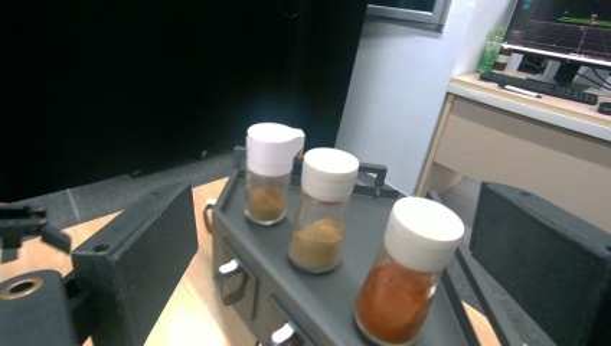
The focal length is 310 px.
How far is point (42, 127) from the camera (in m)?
1.321
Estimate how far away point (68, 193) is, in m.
1.595
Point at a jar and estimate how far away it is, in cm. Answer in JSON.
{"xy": [425, 227], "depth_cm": 24.1}
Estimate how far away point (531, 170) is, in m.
1.372
